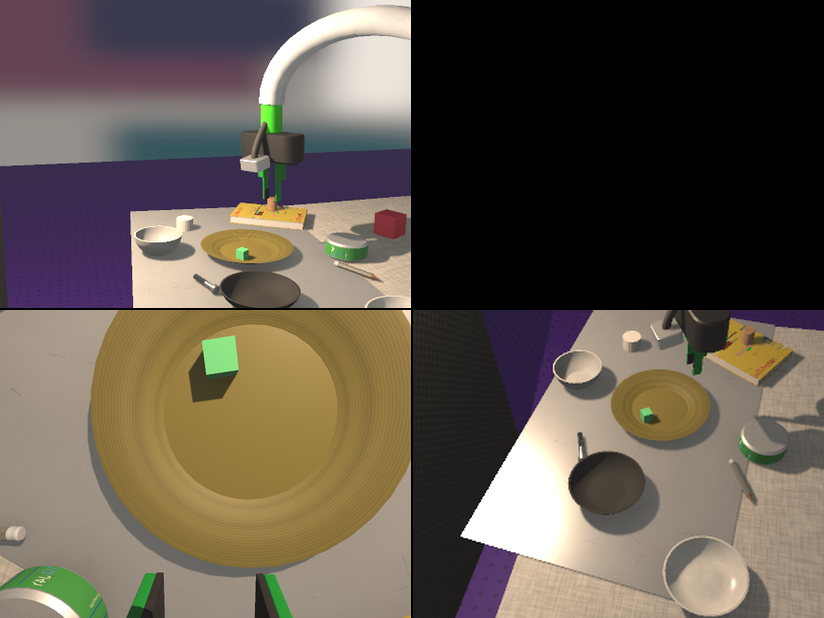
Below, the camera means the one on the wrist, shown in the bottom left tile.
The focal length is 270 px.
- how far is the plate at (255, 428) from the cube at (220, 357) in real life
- 0.050 metres.
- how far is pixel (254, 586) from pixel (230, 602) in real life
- 0.022 metres.
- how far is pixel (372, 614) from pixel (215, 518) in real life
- 0.137 metres.
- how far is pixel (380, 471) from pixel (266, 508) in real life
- 0.072 metres.
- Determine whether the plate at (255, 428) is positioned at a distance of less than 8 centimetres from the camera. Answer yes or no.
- No.
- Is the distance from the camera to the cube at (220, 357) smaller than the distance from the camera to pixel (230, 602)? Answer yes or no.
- Yes.
